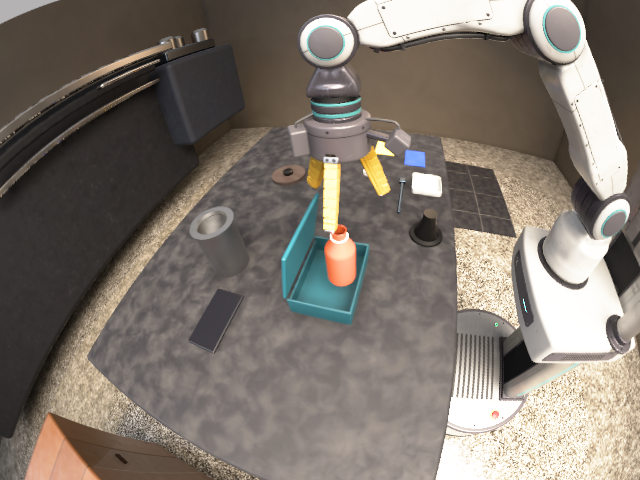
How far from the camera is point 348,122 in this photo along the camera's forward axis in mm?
290

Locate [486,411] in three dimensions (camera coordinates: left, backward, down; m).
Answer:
(-0.641, -0.719, 0.660)

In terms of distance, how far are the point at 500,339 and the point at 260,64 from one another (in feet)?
11.82

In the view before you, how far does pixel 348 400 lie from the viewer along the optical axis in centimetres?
39.8

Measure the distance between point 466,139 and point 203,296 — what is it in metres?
3.25

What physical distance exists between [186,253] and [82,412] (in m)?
1.58

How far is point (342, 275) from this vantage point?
1.582 ft

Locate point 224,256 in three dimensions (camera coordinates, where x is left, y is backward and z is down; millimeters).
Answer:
(216, -568, 37)

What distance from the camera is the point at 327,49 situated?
0.22 meters

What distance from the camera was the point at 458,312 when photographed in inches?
41.17

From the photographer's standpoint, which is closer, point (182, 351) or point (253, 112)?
point (182, 351)

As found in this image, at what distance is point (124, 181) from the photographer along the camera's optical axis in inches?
61.57

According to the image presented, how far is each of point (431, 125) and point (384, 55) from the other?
0.99 meters

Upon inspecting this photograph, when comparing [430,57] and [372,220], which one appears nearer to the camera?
[372,220]

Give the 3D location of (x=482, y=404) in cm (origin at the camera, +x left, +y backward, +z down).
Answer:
(-62.9, -74.4, 63.7)

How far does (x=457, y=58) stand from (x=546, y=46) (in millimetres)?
2863

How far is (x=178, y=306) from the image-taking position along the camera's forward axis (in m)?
0.57

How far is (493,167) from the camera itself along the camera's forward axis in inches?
89.79

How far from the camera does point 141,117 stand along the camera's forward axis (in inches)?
61.55

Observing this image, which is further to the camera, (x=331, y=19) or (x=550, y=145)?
(x=550, y=145)

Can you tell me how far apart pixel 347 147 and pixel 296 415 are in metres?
0.43

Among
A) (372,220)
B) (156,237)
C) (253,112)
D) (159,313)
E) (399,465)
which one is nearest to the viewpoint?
(399,465)

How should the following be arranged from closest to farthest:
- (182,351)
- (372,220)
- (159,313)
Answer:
(182,351) → (159,313) → (372,220)
